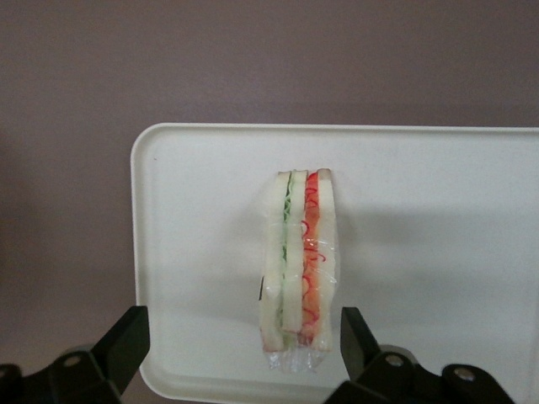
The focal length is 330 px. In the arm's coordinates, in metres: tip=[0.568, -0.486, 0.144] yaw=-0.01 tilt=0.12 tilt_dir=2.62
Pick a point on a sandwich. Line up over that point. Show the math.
Sandwich: pixel (300, 262)
Where the gripper would land: (265, 266)
Gap right in the picture ≈ 0.025 m
Gap up in the picture ≈ 0.003 m
Picture right, in the arm's axes = (cos(yaw), sin(yaw)) = (cos(-0.01), sin(-0.01)) = (1.000, -0.010)
Picture up, in the arm's axes = (-sin(yaw), cos(yaw)) = (0.010, 1.000)
Move = gap right × picture right + gap up × picture up = 0.025 × (1.000, -0.010) + 0.003 × (0.010, 1.000) = (0.025, 0.003) m
Target = tip + move = (0.568, -0.486) + (0.025, 0.003) = (0.593, -0.483) m
Length of the move = √(0.025² + 0.003²) = 0.025 m
Lined up to begin with (within 0.02 m)? 0.025 ≥ 0.02, so no
